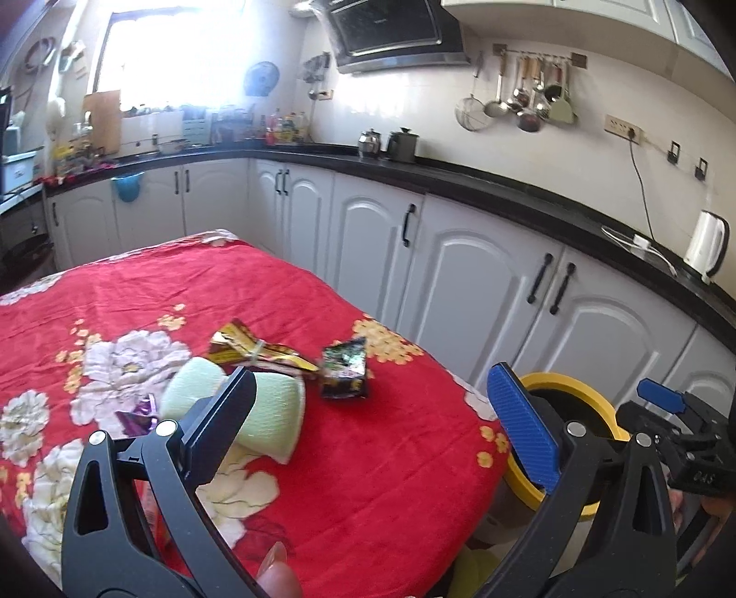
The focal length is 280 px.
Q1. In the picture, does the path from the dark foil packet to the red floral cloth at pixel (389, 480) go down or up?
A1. Down

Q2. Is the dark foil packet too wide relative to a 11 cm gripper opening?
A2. No

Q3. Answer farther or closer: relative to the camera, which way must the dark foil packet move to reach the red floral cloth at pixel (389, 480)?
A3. Closer

